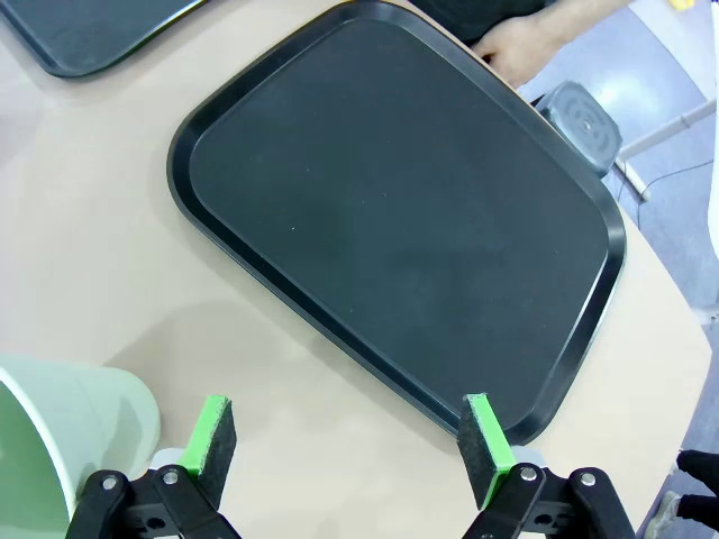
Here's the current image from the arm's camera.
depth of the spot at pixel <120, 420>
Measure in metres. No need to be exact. 0.15 metres
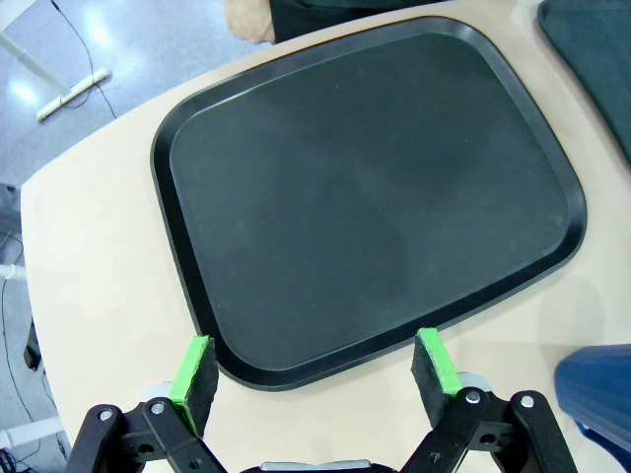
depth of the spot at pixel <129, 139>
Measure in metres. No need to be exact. 0.31 metres
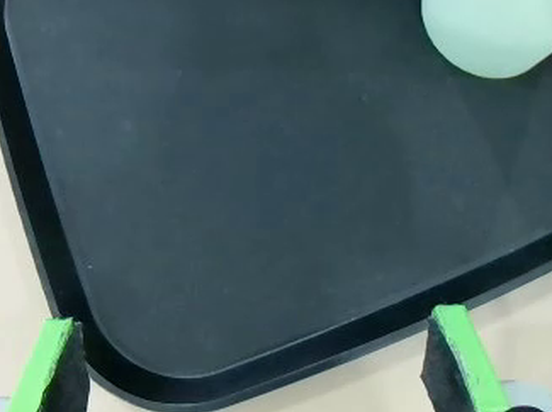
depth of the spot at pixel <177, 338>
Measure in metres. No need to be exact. 0.26 metres
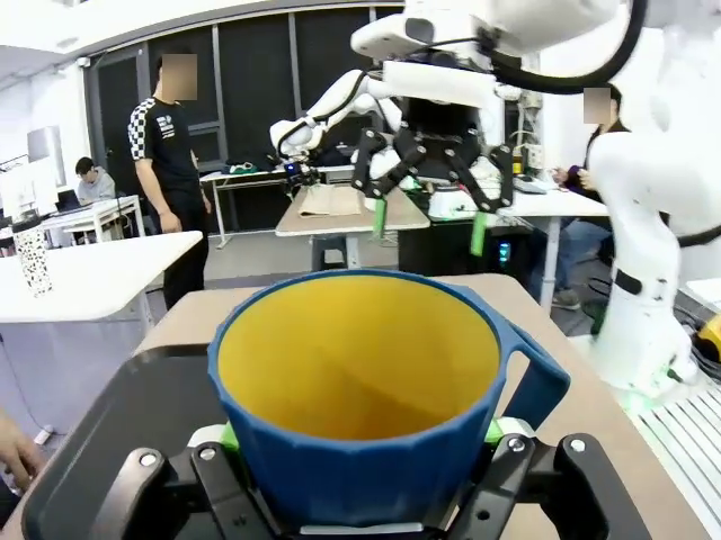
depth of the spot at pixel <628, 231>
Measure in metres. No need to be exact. 0.51 metres
